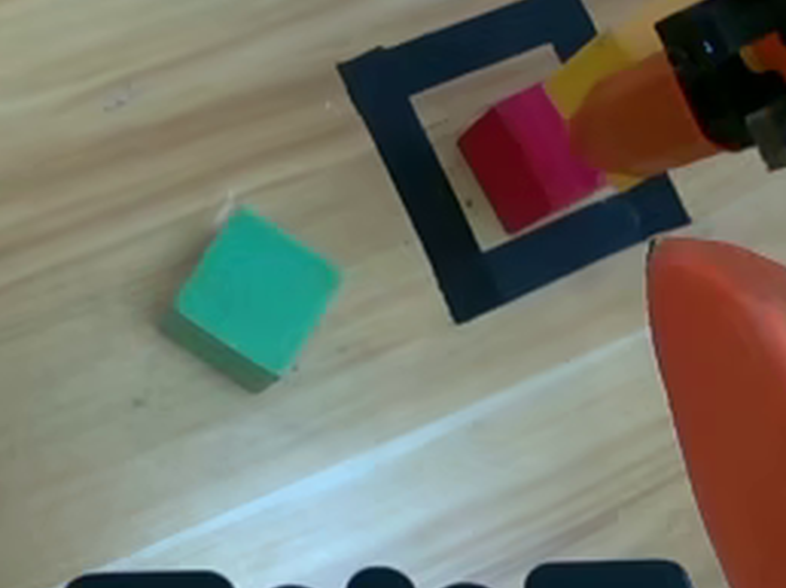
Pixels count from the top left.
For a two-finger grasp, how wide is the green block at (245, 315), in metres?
0.04 m
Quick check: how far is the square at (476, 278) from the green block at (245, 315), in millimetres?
101 mm
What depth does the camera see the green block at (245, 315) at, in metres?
0.37 m
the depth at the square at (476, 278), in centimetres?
42 cm
